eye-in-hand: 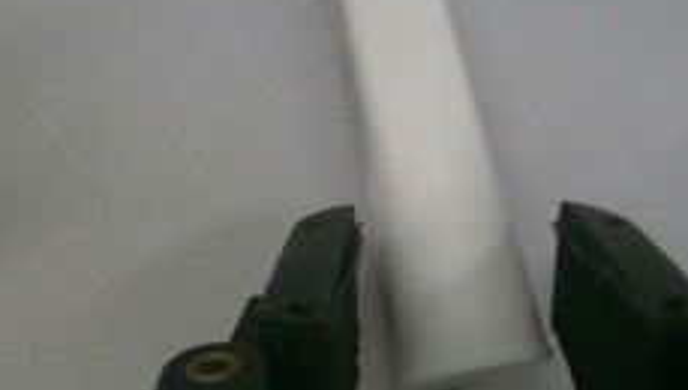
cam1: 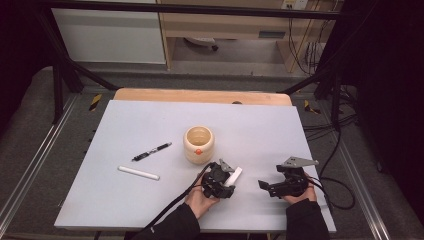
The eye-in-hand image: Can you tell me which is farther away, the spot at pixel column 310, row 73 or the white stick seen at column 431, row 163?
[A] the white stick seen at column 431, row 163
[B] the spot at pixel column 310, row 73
[B]
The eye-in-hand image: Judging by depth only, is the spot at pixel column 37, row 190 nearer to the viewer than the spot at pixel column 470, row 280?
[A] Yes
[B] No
[B]
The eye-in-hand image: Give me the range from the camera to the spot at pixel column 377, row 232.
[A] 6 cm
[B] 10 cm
[B]
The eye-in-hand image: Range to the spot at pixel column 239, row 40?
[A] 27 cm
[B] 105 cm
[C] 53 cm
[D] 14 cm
[D]
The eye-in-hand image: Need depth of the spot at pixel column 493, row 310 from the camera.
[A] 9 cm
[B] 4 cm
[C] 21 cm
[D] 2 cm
[A]
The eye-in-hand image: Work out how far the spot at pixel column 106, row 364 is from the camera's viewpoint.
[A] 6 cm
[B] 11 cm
[B]
